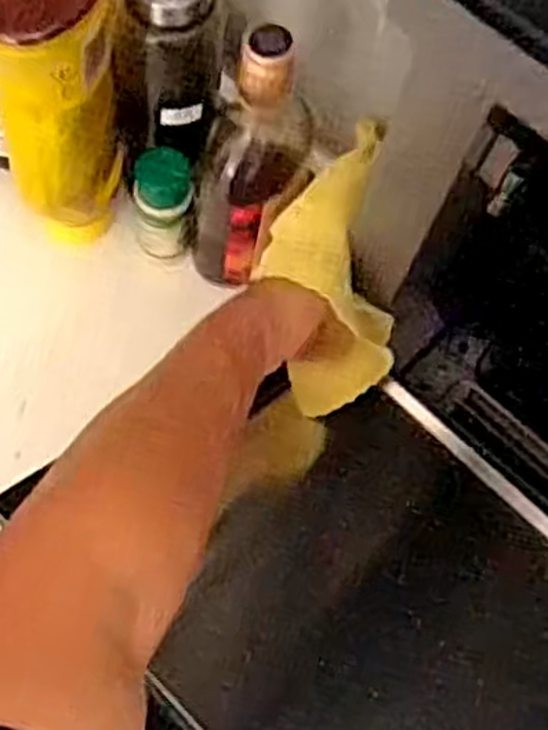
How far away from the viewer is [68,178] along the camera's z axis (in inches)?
21.64

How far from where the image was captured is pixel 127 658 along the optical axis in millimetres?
321

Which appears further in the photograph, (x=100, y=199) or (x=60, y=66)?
(x=100, y=199)

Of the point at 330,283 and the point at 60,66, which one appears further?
the point at 330,283

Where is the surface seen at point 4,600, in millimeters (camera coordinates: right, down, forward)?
(-91, 80, 303)

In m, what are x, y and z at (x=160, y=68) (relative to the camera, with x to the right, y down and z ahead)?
(-0.069, -0.181, 0.541)

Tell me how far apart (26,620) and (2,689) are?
27mm

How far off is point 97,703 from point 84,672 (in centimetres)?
1.1

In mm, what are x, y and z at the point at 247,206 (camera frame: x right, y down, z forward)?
(-16, -99, 563)

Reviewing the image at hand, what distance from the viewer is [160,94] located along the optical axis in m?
0.552

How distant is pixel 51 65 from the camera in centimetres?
46.1

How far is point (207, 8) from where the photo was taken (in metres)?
0.507

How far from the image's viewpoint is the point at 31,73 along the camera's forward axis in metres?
0.462

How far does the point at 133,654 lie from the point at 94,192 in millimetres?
353

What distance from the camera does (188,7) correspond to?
1.655ft

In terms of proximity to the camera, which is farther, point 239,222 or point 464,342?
point 464,342

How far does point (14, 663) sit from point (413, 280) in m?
0.471

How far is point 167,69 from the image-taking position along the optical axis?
543mm

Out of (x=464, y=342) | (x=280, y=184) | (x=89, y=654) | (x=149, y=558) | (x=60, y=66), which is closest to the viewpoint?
(x=89, y=654)

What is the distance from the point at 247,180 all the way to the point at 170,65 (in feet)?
0.275

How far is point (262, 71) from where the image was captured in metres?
0.483

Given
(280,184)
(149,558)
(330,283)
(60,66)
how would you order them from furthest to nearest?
(280,184)
(330,283)
(60,66)
(149,558)
